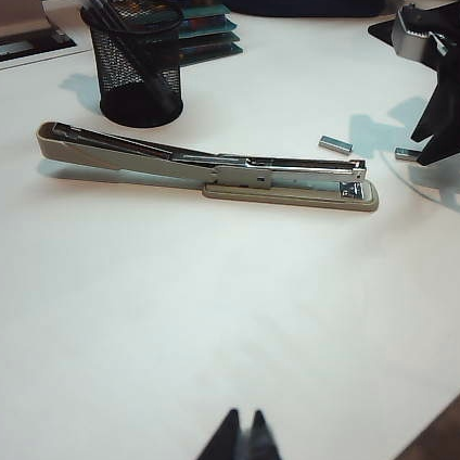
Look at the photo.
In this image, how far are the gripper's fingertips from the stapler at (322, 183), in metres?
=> about 0.366 metres
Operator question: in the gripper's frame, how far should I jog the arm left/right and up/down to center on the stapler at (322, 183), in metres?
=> 0.033 metres right; 0.100 metres down
